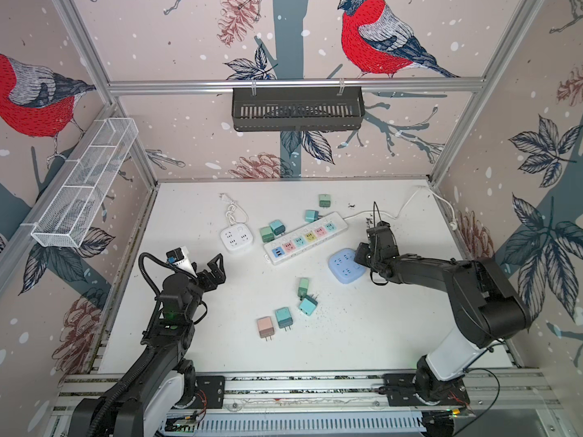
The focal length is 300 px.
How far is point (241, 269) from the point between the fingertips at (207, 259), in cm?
14.9
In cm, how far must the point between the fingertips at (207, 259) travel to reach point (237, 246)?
15.5
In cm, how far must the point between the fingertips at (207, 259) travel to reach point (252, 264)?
17.4
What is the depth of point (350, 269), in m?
0.940
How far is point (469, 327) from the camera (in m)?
0.485
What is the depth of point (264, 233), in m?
1.053
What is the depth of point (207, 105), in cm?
102.3
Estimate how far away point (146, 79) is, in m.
0.959
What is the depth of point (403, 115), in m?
1.057
